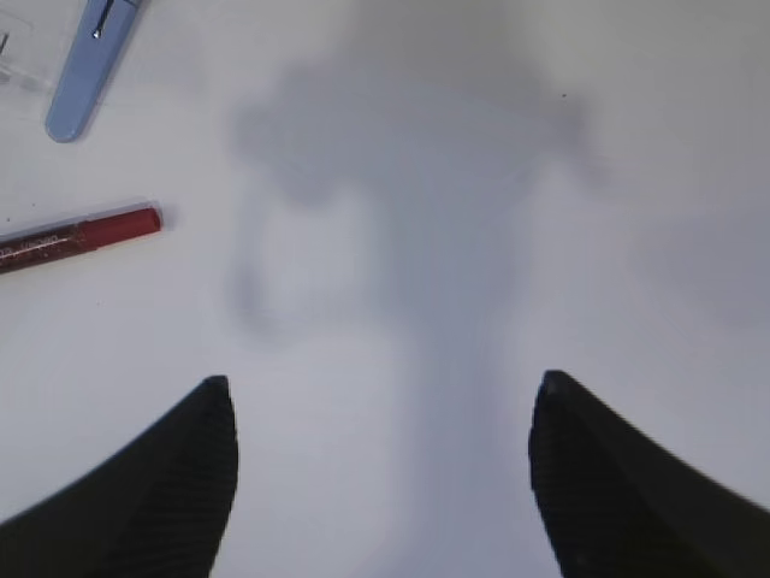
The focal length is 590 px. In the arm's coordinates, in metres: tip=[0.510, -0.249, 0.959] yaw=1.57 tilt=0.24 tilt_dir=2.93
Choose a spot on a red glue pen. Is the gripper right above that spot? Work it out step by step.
Red glue pen: pixel (80, 236)
Spot straight below the gripper: (356, 253)
Gap right in the image ≈ -0.123 m
Gap up in the image ≈ 0.010 m
Image right, in the arm's axes = (cos(yaw), sin(yaw)) = (cos(1.57), sin(1.57)) = (0.001, 1.000)
Image up, in the arm's axes = (-sin(yaw), cos(yaw)) = (-1.000, 0.001)
Move = gap right × image right + gap up × image up = -0.123 × (0.001, 1.000) + 0.010 × (-1.000, 0.001) = (-0.010, -0.123) m
Goal = tip + move = (0.510, -0.249) + (-0.010, -0.123) = (0.500, -0.372) m
Length of the move = √((-0.010)² + (-0.123)²) = 0.123 m
Lined up (within 0.02 m)? 0.123 ≥ 0.02, so no
